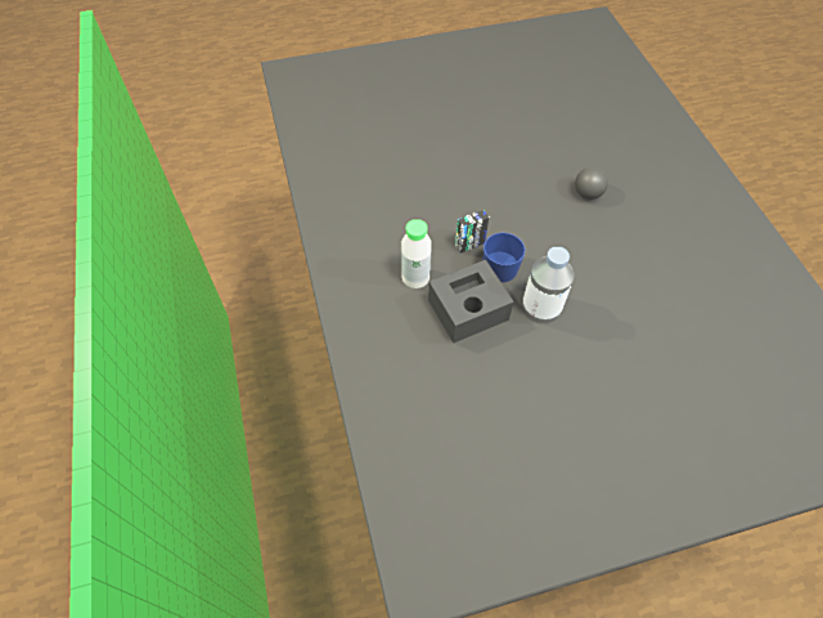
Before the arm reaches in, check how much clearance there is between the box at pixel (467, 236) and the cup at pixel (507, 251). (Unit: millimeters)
23

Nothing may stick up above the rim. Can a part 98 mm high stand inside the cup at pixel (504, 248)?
No

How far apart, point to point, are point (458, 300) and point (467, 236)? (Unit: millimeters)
136

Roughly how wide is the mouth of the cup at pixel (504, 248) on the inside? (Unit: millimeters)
62

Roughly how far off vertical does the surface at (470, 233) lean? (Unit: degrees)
0

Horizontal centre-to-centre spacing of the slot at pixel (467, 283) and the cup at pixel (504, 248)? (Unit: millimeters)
91

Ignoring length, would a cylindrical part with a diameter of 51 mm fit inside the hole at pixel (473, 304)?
No

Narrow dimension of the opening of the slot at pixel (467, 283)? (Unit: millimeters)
23

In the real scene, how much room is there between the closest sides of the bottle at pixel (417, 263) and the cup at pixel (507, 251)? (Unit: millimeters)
86

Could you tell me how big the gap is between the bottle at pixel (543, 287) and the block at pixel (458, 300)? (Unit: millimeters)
27

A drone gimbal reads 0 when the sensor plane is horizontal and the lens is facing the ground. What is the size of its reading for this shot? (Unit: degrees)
33

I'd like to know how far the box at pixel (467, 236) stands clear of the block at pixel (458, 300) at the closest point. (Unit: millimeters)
62

